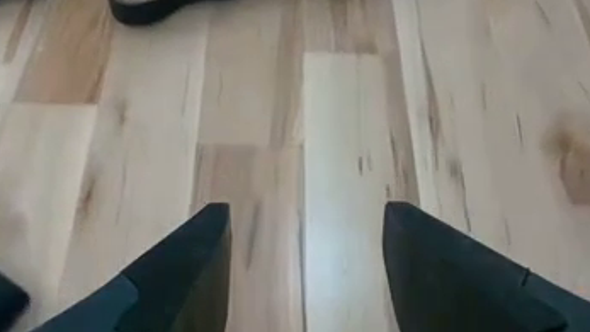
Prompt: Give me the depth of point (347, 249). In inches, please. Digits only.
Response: 8.1

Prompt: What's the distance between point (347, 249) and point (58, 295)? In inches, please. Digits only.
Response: 4.1

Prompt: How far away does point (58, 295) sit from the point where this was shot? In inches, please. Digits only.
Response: 7.5

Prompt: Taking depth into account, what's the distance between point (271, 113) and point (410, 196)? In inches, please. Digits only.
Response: 2.6

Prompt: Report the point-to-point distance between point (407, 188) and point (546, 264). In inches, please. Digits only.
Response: 2.2

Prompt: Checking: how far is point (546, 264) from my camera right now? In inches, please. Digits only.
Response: 8.1

